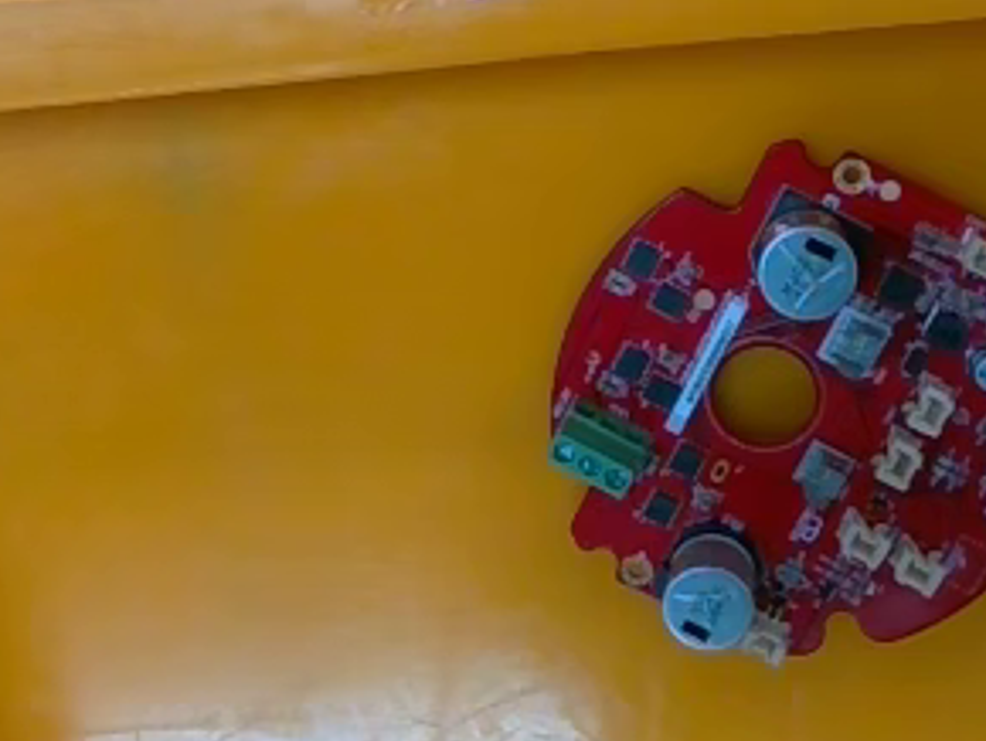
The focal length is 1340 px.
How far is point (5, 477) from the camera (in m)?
0.254
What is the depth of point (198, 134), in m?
0.233
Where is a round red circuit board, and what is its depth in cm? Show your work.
Position in the image: (926, 446)
Edge pixels: (686, 643), (928, 190)
Size in the image = sqrt((928 - 686)**2 + (643 - 190)**2) = 514 px
Physical size ~ 8.9 cm
Distance from the camera = focal length * physical size / size in the image = 1340 * 8.9 / 514 = 23.2 cm
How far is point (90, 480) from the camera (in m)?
0.254
